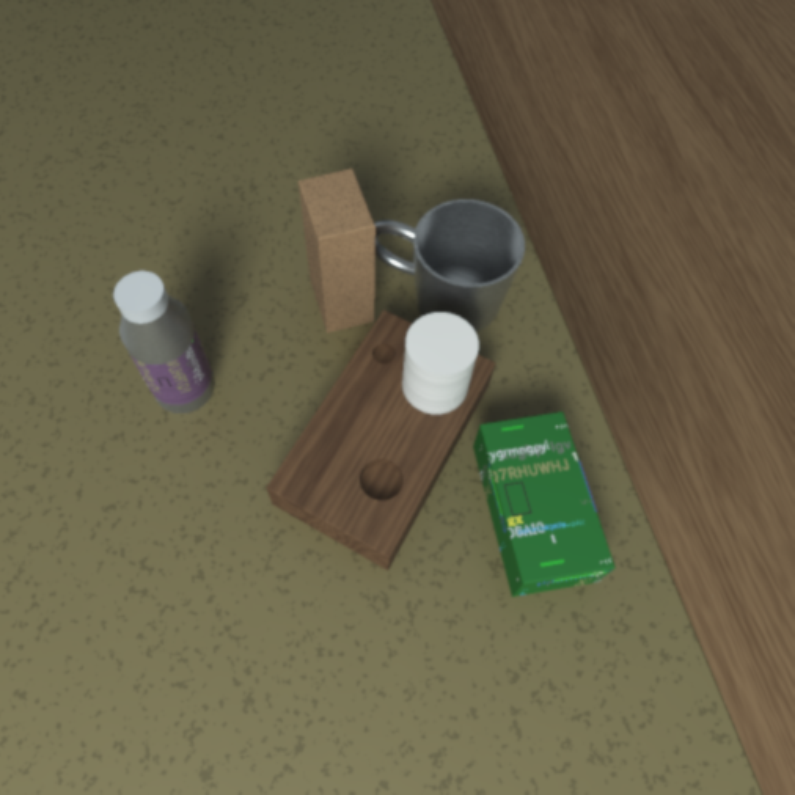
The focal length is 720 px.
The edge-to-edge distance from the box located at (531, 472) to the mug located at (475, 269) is 3.5 inches.
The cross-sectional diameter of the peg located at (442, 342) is 1.8 inches.
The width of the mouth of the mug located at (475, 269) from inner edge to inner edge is 2.9 inches.
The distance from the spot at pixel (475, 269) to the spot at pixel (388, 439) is 7.2 inches.
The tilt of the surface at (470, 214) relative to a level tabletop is 86 degrees.
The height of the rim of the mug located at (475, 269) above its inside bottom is 2.8 inches.
